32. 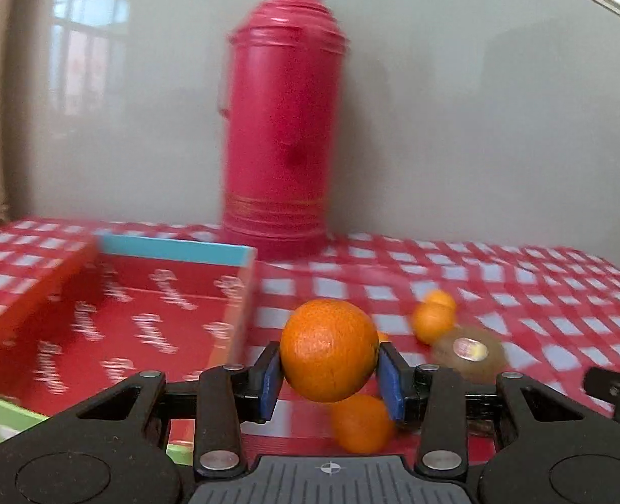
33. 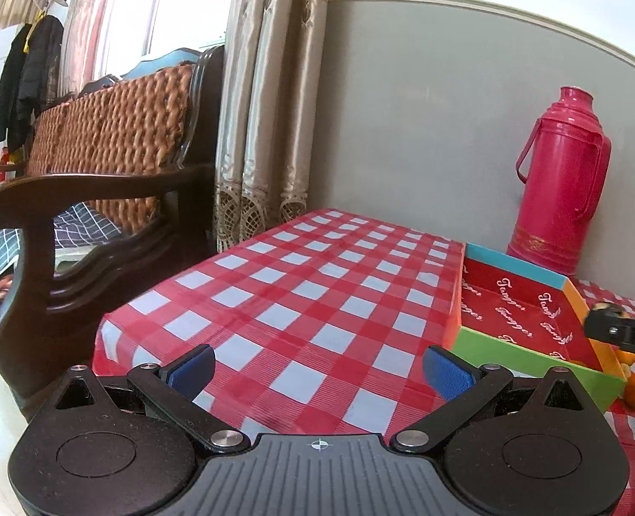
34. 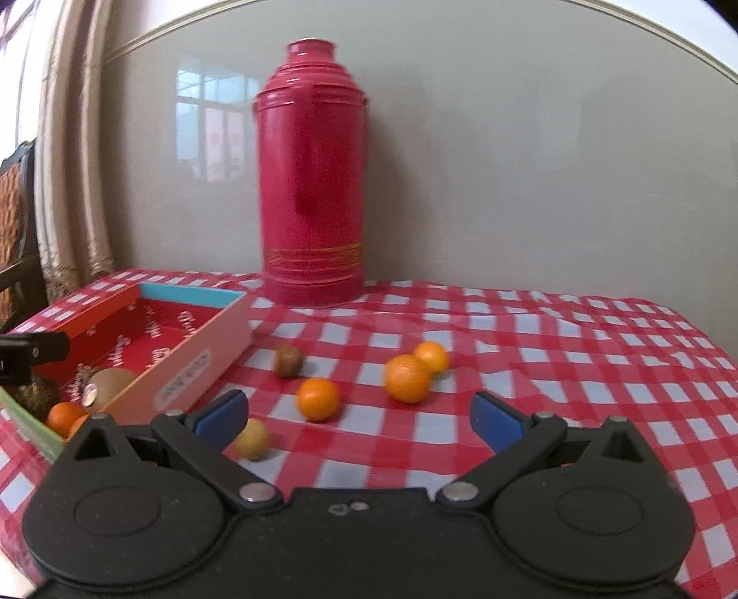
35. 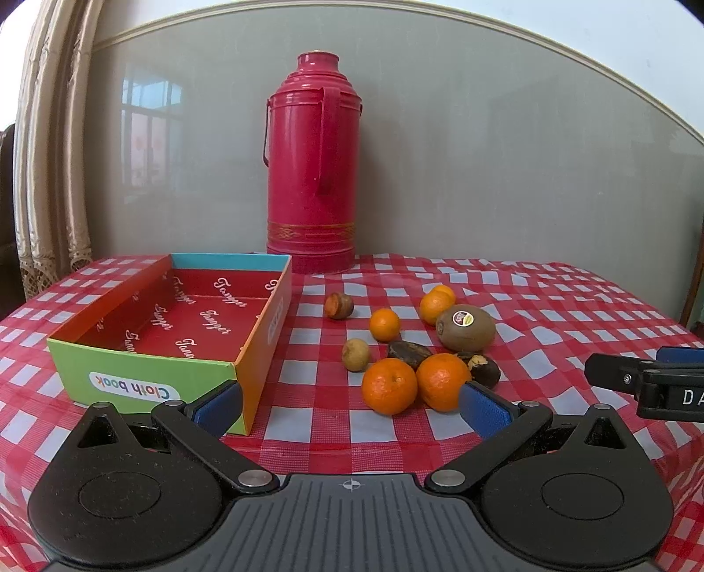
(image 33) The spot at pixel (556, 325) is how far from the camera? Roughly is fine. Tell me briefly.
Depth: 0.32 m.
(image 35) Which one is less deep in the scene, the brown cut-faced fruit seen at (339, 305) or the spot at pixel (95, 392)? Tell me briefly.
the spot at pixel (95, 392)
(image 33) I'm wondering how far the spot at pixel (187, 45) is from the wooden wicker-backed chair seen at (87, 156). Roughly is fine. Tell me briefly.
About 0.52 m.
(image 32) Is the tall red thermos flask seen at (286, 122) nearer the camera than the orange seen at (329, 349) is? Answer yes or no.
No.
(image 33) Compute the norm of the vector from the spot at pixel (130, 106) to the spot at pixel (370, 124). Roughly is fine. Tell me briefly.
~0.70 m
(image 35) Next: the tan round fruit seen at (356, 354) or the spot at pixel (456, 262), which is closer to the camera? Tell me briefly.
The closer one is the tan round fruit seen at (356, 354).
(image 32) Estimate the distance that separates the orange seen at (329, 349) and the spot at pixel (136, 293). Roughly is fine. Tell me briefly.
roughly 0.29 m
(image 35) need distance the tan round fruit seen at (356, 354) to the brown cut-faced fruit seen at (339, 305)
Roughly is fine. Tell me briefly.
0.09 m or so.
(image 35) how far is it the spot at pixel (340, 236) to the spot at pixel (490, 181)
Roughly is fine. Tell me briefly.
~0.35 m
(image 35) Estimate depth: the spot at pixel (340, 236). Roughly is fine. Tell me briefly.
Maybe 0.49 m.
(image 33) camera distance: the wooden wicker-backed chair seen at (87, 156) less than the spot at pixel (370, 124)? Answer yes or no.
No.
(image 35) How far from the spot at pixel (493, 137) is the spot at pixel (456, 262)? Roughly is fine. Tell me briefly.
Somewhere around 0.28 m.
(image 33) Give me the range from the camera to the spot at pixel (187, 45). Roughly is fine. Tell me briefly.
The spot at pixel (187, 45) sits about 0.87 m away.
